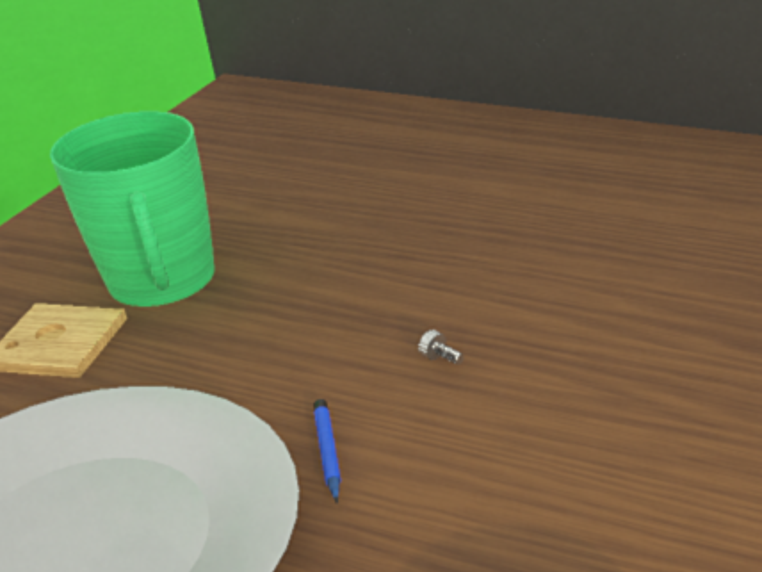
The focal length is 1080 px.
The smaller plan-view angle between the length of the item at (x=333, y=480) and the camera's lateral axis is 82 deg.
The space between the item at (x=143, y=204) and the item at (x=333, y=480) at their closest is 16 cm.
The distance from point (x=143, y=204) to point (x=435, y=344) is 22 cm.
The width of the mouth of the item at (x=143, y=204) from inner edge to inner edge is 10 cm.
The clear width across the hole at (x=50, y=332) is 2 cm.
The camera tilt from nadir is 58 deg.
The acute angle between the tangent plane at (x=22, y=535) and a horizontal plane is 0 deg.
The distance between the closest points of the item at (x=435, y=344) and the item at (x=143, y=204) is 19 cm.
